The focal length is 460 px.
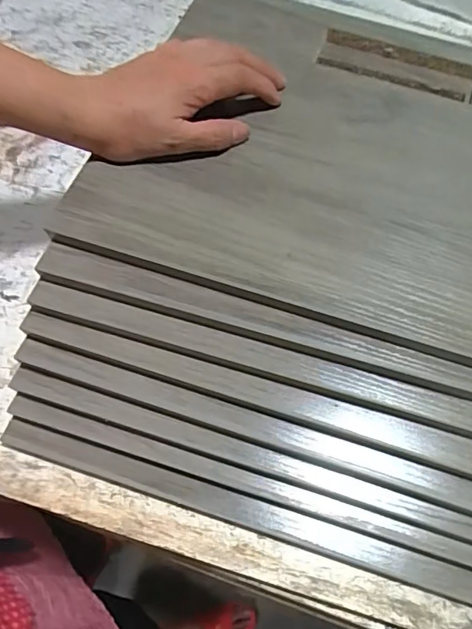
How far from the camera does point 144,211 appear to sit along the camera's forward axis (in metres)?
0.336

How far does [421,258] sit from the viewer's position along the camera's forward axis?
0.302 metres

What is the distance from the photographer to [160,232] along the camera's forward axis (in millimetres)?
325

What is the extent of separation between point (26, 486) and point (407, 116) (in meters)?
0.405

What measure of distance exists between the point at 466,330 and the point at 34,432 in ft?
1.030

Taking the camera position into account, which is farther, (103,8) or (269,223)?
(103,8)

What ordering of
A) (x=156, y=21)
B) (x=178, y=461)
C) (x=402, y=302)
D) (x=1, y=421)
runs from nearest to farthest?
(x=402, y=302)
(x=178, y=461)
(x=1, y=421)
(x=156, y=21)

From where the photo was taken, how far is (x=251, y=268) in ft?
1.005

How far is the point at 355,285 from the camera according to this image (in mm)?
294

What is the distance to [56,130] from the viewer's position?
1.095ft

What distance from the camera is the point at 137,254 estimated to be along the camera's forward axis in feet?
1.045

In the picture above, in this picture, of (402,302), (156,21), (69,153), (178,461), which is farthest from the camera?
(156,21)

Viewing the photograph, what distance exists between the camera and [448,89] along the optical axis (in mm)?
401

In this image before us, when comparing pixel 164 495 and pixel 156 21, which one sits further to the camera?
pixel 156 21

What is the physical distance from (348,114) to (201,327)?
8.26 inches

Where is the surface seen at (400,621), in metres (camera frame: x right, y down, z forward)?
(0.112, 0.211, 0.281)

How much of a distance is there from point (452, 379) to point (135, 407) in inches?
8.56

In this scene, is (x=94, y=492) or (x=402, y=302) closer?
(x=402, y=302)

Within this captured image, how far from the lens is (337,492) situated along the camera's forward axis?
11.68 inches

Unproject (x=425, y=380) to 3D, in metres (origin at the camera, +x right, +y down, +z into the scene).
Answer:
(0.123, 0.043, 0.280)

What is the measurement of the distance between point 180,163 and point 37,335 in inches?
6.26

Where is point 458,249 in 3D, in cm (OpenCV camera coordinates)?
(15.2, -4.4, 30.1)

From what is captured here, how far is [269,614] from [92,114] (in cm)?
117.0
